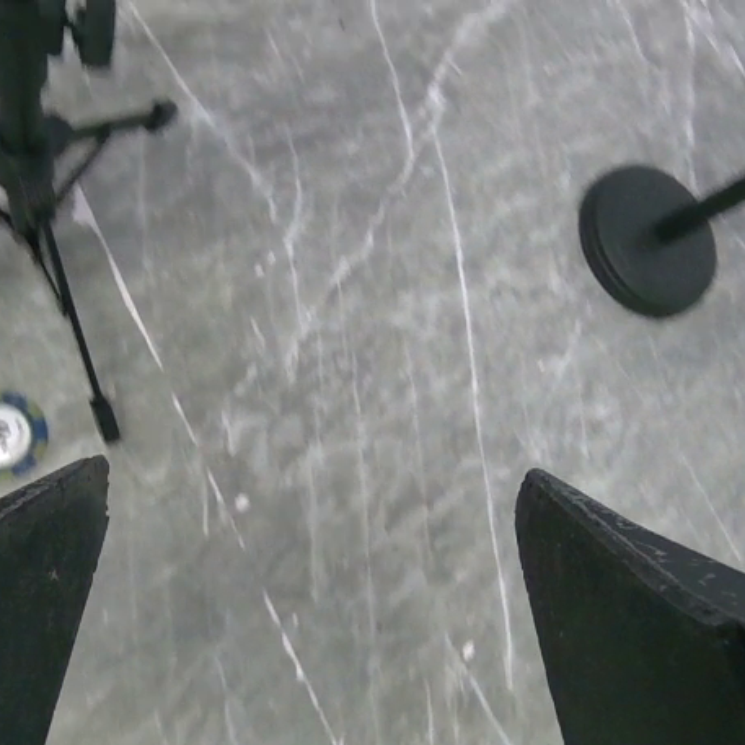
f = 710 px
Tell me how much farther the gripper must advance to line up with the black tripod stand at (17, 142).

14.2 cm

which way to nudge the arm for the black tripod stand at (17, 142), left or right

left

